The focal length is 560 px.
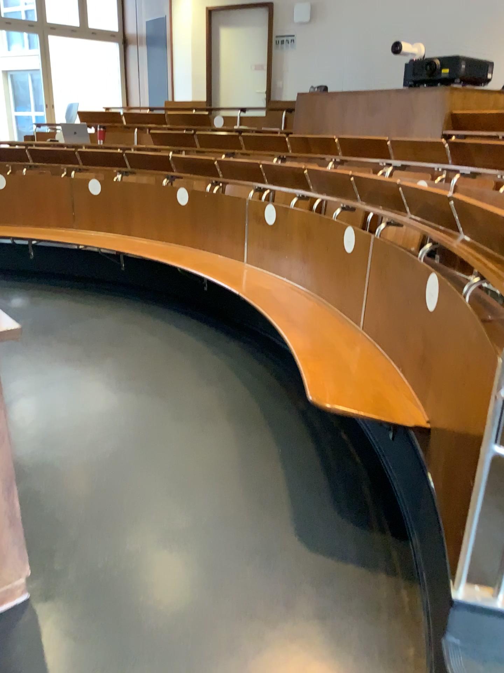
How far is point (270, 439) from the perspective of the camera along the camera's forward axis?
9.50 ft

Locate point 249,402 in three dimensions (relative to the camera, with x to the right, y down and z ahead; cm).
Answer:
(-1, 43, 329)

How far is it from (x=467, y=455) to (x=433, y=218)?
129 cm

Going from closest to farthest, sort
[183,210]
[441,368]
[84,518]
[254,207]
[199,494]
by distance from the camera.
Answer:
[441,368] → [84,518] → [199,494] → [254,207] → [183,210]

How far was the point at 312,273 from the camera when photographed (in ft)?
11.5

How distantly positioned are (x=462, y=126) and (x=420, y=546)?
3.54 m

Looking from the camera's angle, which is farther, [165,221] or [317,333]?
[165,221]

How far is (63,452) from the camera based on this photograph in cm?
272

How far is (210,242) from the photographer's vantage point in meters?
4.54

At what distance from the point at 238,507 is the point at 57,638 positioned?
2.83 feet

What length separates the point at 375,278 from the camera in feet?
9.15

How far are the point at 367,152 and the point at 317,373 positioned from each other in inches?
112

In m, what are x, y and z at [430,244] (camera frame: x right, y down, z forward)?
(0.72, -0.34, 2.24)

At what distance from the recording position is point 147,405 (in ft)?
10.6

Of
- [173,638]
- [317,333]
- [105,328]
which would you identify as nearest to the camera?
[173,638]

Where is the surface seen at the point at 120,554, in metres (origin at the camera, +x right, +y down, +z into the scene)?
(-0.48, 0.83, 2.07)

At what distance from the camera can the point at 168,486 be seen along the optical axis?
249cm

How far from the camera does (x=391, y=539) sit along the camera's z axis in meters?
2.19

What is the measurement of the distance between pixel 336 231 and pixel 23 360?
7.38 ft

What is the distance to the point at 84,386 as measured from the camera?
3.44 meters

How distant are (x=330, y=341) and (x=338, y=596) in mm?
1312

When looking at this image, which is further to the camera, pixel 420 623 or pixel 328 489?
pixel 328 489

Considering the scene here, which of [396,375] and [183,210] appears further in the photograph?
[183,210]
